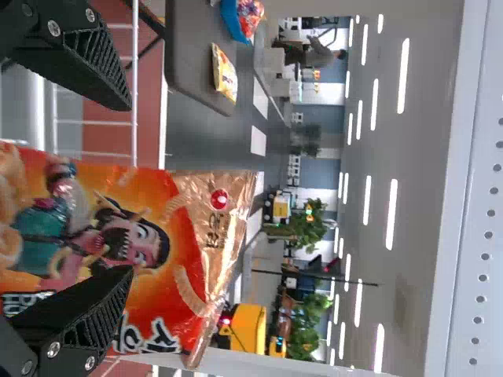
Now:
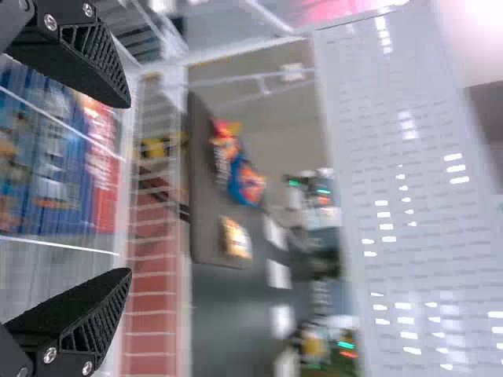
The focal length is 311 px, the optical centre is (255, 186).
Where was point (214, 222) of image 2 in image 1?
[203, 49]
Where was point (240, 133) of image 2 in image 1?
out of view
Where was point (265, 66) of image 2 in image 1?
out of view
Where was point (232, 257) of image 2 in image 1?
[221, 98]
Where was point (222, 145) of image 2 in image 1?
out of view
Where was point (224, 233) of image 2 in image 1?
[215, 65]
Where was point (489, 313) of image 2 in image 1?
out of view
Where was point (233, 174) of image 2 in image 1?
out of view
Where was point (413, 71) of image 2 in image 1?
out of view
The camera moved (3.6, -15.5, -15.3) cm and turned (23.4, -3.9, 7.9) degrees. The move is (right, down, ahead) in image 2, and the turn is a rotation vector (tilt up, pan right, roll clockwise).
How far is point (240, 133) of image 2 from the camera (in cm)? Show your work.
Same point in image 1: out of view, so can't triangulate
Depth ~ 193.6 cm
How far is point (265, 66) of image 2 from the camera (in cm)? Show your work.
Same point in image 1: out of view, so can't triangulate
Depth ~ 201.5 cm
